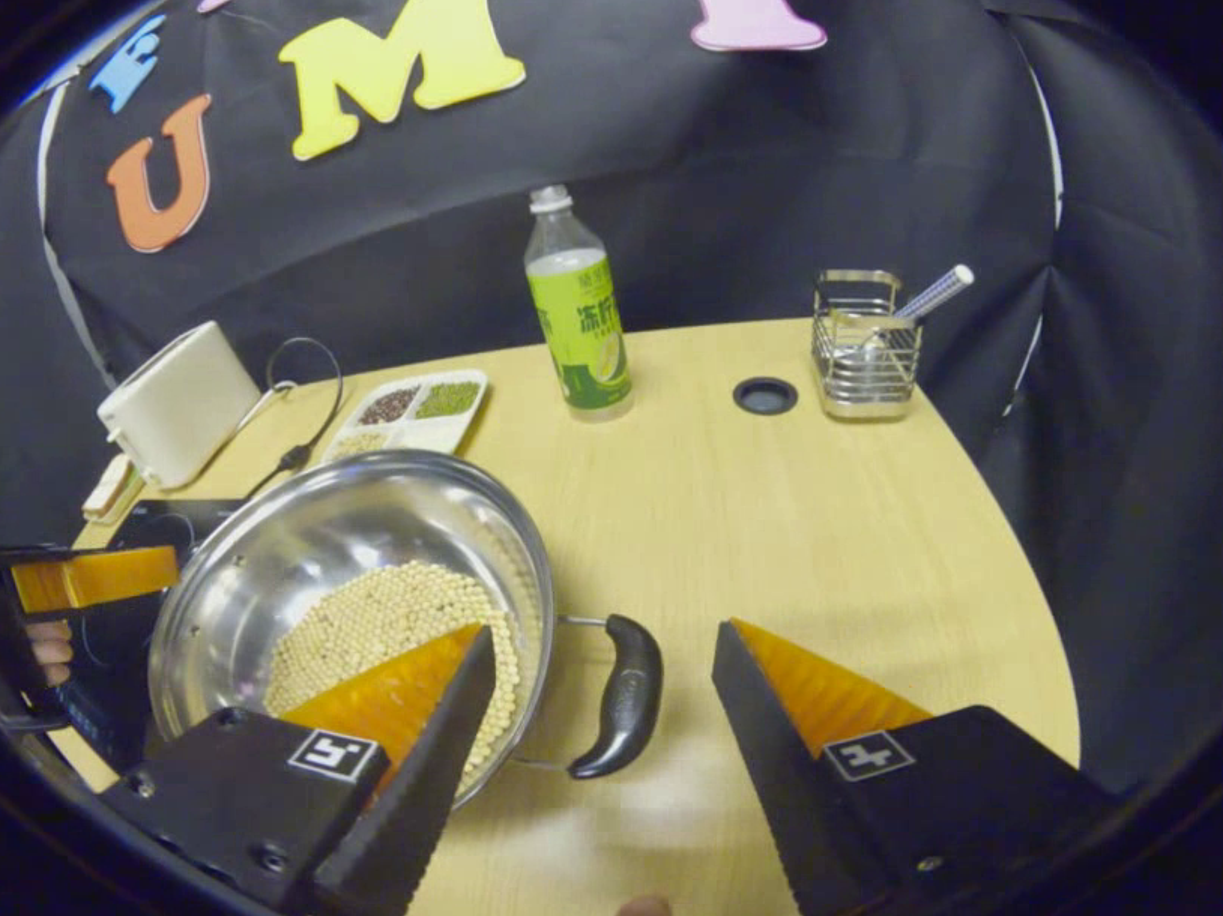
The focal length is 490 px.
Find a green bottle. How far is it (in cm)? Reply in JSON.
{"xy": [567, 260], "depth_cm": 33.1}
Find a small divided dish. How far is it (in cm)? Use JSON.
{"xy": [419, 410], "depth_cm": 48.1}
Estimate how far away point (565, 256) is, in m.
0.331
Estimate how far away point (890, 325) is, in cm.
29.1
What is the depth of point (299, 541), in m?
0.294
